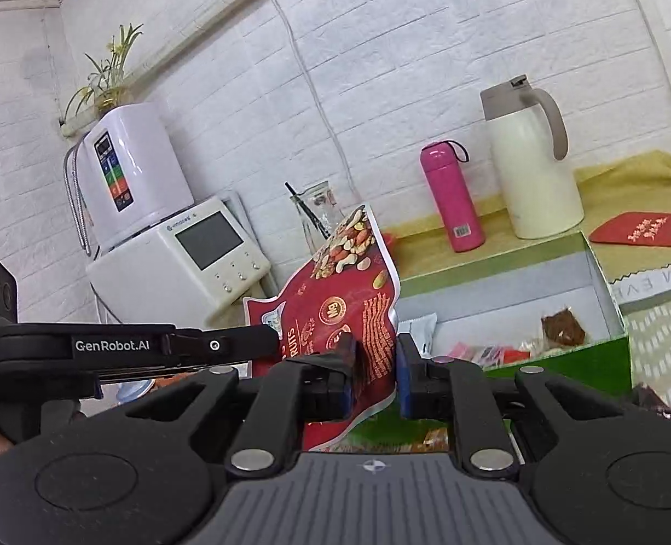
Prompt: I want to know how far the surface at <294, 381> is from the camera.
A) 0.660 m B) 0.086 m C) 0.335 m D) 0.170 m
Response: B

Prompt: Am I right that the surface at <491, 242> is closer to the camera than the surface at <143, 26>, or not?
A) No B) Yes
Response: B

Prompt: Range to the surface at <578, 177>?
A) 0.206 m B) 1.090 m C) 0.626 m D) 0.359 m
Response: C

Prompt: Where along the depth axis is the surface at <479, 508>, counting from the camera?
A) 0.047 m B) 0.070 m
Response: A

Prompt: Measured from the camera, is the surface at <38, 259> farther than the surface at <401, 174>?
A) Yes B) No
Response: A

